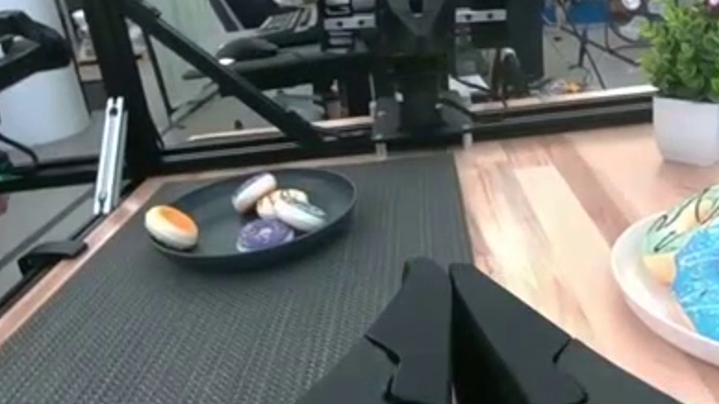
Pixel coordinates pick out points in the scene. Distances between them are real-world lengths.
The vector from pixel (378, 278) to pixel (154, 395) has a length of 176 millimeters.
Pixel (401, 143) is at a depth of 738 millimeters.
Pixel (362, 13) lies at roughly 569 millimeters from the camera.
